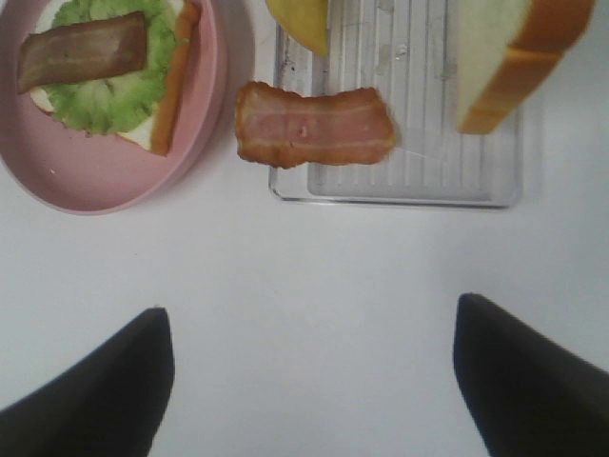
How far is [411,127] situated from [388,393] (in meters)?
0.165

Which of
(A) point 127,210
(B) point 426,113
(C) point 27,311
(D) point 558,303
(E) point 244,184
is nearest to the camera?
(D) point 558,303

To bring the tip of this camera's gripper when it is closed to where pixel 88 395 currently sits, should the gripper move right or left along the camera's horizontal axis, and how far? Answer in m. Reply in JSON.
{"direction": "left", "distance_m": 0.035}

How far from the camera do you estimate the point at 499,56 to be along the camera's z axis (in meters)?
0.193

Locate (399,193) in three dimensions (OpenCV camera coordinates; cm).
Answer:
(5.9, -1.1, 29.8)

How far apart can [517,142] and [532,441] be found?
0.742 feet

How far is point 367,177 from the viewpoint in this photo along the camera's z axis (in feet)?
1.001

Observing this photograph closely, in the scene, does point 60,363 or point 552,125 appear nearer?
point 552,125

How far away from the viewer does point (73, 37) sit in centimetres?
34.5

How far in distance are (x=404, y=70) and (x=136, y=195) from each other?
0.202 m

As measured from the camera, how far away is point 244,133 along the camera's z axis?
0.791 feet

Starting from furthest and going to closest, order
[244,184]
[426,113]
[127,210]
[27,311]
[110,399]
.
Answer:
[27,311], [127,210], [244,184], [426,113], [110,399]

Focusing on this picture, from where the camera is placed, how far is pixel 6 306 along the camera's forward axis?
1.292ft

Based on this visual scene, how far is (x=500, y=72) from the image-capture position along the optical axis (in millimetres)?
195

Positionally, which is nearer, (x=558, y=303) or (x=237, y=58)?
(x=558, y=303)

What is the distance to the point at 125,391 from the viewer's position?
0.092 m

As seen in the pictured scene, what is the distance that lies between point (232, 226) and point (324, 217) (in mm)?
67

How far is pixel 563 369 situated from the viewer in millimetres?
83

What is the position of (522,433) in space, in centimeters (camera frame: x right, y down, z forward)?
(4.0, 4.1, 8.8)

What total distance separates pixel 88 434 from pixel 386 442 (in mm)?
253

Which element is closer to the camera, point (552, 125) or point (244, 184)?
point (552, 125)

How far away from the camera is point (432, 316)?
0.287 meters

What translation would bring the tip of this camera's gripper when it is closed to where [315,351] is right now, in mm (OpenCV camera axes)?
(7, 60, 188)

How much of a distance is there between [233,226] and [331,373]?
0.388ft

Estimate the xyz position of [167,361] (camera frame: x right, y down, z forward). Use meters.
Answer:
(-0.033, 0.036, 0.116)

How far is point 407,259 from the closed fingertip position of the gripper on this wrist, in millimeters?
185

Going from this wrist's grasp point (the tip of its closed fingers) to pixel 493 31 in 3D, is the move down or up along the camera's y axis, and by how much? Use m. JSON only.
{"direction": "up", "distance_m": 0.107}
